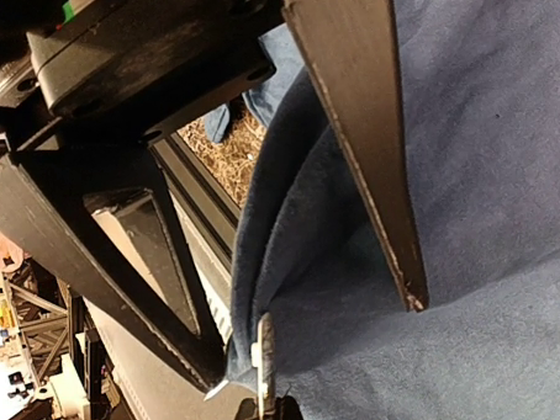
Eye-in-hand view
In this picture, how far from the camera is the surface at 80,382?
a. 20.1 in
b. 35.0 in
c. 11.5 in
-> b. 35.0 in
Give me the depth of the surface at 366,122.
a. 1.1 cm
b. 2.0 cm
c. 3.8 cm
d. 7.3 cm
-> d. 7.3 cm
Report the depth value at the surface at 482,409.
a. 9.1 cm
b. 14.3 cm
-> b. 14.3 cm
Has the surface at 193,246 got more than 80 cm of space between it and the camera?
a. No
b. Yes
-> a. No
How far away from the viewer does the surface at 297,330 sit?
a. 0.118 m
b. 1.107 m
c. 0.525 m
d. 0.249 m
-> a. 0.118 m
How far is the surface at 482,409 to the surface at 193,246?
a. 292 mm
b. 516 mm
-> a. 292 mm
